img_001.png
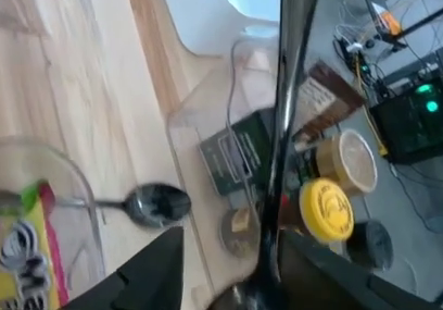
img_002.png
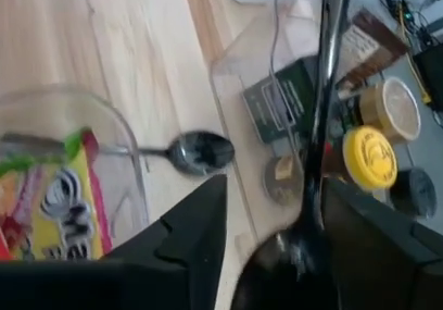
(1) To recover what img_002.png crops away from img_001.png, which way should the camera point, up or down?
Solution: Up
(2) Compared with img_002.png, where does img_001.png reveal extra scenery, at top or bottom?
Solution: Top
